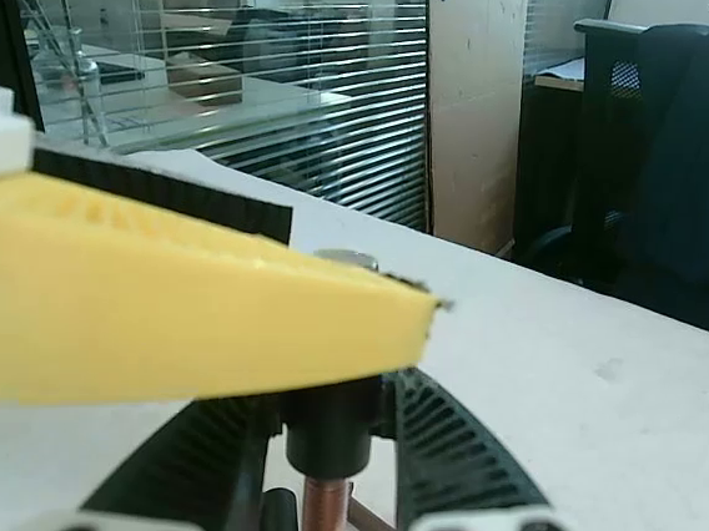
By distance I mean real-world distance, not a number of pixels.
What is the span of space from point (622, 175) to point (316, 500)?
0.718 m

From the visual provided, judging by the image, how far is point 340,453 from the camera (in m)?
0.125

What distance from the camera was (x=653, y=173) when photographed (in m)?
0.616

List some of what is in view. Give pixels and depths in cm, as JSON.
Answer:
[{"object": "bolt", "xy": [326, 522], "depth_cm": 13.4}]

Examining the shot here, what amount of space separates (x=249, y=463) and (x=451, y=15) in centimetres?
183.0

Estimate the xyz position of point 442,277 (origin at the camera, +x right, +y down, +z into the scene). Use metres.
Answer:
(0.079, 0.011, 0.502)

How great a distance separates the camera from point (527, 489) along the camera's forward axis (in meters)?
0.086

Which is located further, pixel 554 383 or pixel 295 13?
pixel 295 13

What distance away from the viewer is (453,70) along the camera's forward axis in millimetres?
1809

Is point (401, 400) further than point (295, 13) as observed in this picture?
No

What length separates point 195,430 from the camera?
0.101 m

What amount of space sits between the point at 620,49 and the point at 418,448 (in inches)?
27.75

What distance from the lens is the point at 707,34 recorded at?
0.558m

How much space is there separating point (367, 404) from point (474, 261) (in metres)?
0.427

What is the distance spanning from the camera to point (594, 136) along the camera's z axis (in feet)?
2.461

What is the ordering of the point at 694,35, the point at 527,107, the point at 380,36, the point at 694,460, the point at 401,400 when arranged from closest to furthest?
the point at 401,400
the point at 694,460
the point at 694,35
the point at 380,36
the point at 527,107

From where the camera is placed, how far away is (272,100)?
1412 mm

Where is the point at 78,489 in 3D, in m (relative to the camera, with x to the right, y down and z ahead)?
(-0.144, 0.117, 0.292)
